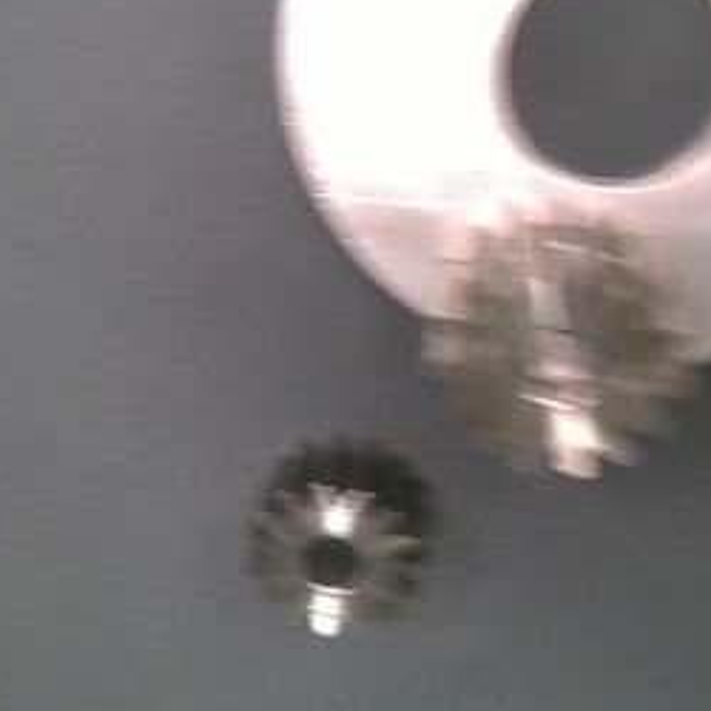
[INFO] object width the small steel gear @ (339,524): 4.4 cm
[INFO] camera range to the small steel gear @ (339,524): 26.6 cm
